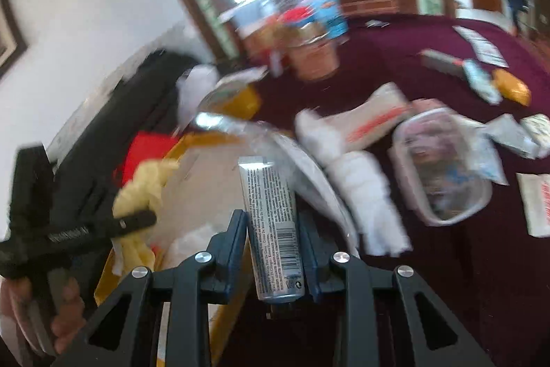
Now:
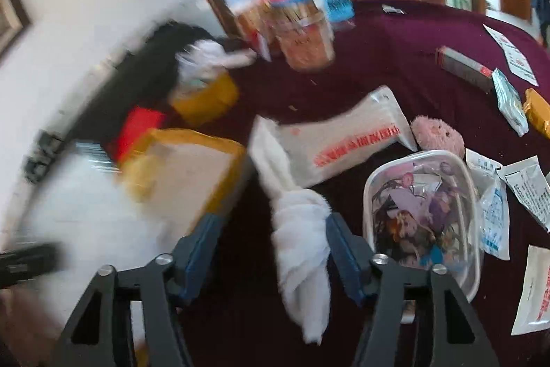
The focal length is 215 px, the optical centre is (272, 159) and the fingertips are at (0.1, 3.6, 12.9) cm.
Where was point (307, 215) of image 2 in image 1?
[366, 164]
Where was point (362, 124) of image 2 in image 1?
[378, 108]
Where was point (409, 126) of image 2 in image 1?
[411, 105]
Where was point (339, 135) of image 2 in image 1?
[363, 118]
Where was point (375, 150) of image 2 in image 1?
[390, 126]
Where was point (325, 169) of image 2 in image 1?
[357, 143]
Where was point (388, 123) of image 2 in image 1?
[396, 105]
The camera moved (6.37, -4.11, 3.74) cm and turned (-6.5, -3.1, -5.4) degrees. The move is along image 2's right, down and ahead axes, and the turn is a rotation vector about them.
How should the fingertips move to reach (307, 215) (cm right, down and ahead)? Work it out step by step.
In image 1: (366, 164)
Lens distortion: too large to triangulate
Depth: about 12.5 cm
Right of the camera = (x - centre x) * depth / focal length = (307 - 272) * 12.5 / 215 = 2.0 cm
Down from the camera = (y - centre y) * depth / focal length = (215 - 159) * 12.5 / 215 = 3.3 cm
From the fingertips = (right, down, depth) - fingertips = (2.0, 3.3, 12.5) - (0.1, 3.6, 12.9) = (1.9, -0.3, -0.4) cm
Is that point where the fingertips would close? maybe
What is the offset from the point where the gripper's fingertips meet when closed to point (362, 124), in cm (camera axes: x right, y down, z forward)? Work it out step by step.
In image 1: (378, 108)
Lens distortion: too large to triangulate
Depth: about 17.1 cm
Right of the camera: about 7.7 cm
Down from the camera: about -3.0 cm
From the fingertips = (right, down, depth) - fingertips = (7.7, -3.0, 17.1) - (0.1, 3.6, 12.9) = (7.6, -6.6, 4.2) cm
Is that point where the fingertips would close? no
